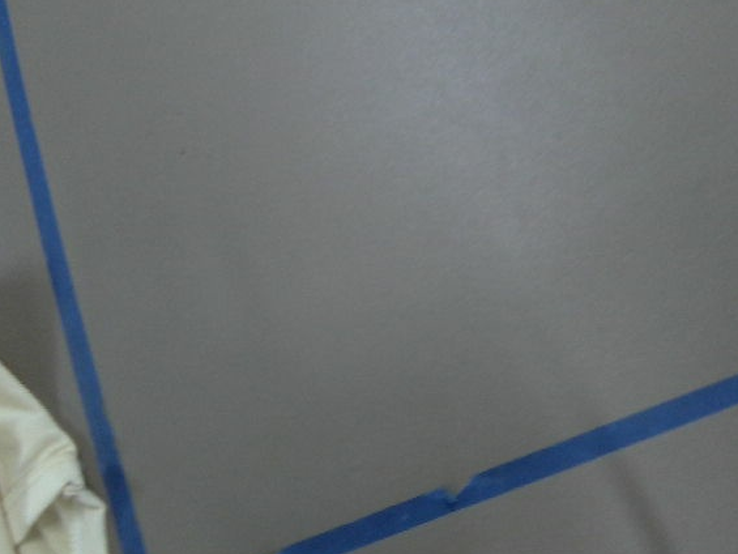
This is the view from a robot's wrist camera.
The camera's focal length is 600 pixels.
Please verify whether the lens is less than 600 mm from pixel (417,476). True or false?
True.

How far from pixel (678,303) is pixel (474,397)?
86 mm.

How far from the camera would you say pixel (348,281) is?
258 mm.

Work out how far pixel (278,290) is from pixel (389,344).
54 mm.

